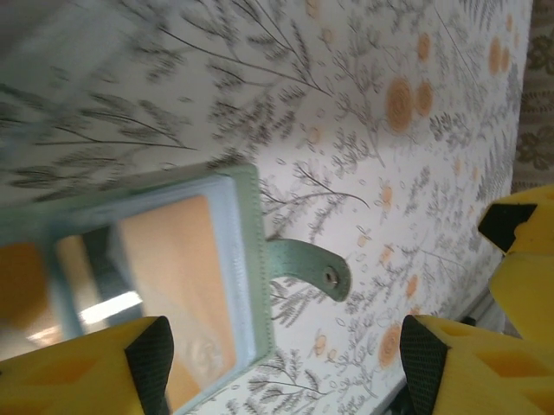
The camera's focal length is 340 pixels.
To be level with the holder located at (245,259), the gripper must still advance 0.062 m.
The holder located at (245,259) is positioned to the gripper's left.
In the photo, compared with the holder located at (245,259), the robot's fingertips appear lower.
